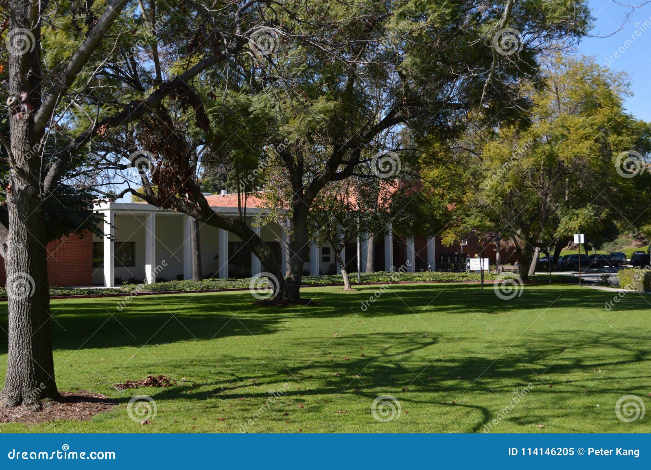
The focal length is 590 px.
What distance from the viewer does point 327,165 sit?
784 inches

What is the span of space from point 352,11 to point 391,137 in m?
8.05

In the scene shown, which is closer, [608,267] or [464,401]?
[464,401]

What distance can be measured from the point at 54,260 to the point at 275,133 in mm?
20576

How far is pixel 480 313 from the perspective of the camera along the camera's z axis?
60.2 feet

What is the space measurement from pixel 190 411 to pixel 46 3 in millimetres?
5824

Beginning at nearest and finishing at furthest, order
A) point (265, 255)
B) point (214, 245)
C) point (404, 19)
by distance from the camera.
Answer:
1. point (404, 19)
2. point (265, 255)
3. point (214, 245)

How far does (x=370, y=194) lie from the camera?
25.9 metres

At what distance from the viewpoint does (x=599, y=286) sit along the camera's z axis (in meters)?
30.6

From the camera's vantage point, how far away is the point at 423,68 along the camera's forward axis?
612 inches

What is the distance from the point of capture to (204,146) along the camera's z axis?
63.5 feet

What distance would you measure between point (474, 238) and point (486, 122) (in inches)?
1226

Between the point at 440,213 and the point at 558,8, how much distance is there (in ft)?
62.5

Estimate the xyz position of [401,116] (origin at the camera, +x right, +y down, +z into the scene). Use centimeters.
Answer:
(227, -353, 1764)

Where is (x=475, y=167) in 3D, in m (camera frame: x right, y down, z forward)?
(8.38, -3.77, 33.00)

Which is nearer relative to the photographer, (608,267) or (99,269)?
(99,269)

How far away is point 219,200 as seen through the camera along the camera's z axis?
4134 cm

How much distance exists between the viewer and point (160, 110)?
8.58 meters

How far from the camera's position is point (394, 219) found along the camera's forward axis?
26.4 metres

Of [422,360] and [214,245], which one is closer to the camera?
[422,360]

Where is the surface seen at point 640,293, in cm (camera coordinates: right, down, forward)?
(1353, 251, 2533)

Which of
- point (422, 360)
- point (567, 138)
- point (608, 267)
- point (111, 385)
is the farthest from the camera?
point (608, 267)

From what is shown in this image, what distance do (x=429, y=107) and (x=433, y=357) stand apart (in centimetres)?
926
